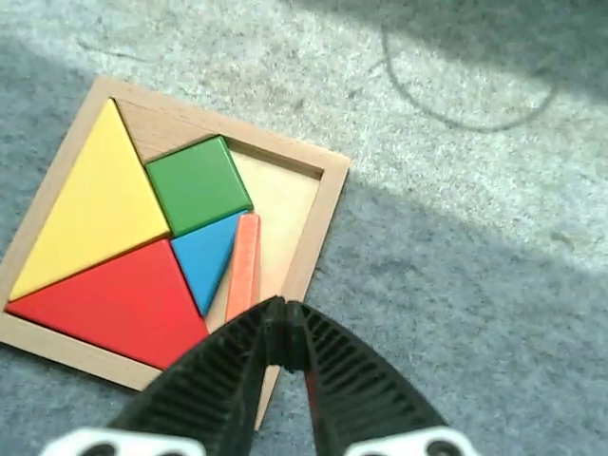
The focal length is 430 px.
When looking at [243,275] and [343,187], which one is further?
[343,187]

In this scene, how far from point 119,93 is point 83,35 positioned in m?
0.044

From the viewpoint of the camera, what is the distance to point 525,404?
0.180 metres

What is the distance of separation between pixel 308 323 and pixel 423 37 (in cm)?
16.9

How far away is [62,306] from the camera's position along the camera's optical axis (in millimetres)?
170

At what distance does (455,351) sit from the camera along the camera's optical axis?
18.3cm

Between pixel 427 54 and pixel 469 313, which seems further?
pixel 427 54

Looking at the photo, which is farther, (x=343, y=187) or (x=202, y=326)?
(x=343, y=187)

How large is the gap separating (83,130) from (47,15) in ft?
0.238

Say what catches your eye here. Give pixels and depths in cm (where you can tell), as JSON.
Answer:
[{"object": "green square", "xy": [198, 183], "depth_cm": 18.3}, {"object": "yellow triangle", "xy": [95, 204], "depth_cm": 17.9}, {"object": "thin cable", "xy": [453, 121]}, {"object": "square wooden tray", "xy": [323, 204], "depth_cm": 18.6}, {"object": "red triangle", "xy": [114, 304], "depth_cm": 17.2}, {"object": "blue triangle", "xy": [207, 257], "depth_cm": 17.7}]

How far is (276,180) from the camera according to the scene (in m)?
0.194

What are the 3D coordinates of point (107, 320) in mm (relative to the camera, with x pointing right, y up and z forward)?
(-82, -37, 170)

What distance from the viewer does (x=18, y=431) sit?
0.552 ft

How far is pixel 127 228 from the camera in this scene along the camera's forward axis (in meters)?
0.178

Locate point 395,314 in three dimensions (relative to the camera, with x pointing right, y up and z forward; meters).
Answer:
(0.035, -0.037, 0.186)

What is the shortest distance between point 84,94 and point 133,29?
0.132ft

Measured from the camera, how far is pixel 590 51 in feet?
0.724

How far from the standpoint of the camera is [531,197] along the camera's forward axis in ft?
0.656
